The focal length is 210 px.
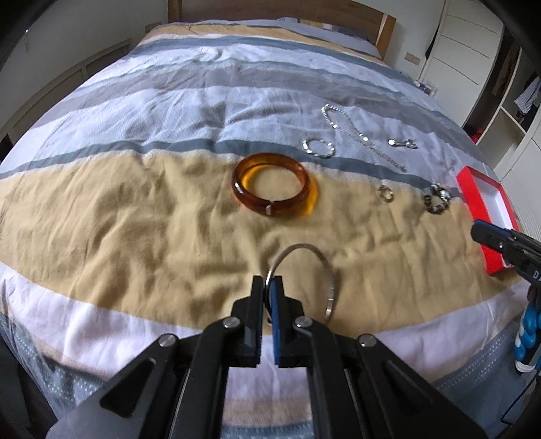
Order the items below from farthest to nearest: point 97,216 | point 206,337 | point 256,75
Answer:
point 256,75, point 97,216, point 206,337

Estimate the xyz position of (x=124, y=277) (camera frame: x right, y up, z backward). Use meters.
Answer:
(-0.113, -0.040, -0.132)

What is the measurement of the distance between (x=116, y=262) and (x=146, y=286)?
3.6 cm

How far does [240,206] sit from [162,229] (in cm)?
7.2

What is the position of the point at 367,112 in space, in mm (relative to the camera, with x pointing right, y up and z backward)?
(198, 230, -333)

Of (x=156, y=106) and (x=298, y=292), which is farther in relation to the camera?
(x=156, y=106)

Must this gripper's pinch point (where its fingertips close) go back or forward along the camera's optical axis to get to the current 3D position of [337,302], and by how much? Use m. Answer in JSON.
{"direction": "forward", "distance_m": 0.019}

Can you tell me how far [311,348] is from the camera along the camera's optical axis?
65 millimetres

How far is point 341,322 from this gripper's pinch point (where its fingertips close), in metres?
0.07

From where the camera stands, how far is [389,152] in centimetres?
27.1

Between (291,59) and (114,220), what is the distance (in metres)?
0.67

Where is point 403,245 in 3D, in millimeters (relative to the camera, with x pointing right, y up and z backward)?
(144, -19, -187)

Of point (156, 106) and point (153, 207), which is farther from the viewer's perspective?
point (156, 106)

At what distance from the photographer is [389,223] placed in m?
0.20

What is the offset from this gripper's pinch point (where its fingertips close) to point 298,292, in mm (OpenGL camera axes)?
(24, -15, -21)

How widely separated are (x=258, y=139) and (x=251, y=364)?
8.94 inches

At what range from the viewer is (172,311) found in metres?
0.13

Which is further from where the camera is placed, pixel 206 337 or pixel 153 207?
pixel 153 207

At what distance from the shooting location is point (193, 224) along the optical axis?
0.17 metres

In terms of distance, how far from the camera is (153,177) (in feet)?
0.60

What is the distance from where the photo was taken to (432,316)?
14.4 centimetres

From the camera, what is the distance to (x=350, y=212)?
7.75 inches

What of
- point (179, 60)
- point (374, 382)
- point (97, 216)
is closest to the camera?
point (374, 382)

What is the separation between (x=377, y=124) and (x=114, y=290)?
17.61 inches

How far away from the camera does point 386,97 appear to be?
1.353 ft

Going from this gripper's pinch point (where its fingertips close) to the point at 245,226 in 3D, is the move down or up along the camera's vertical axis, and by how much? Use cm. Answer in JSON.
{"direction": "up", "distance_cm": 3.5}

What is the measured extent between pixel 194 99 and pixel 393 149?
0.33 metres
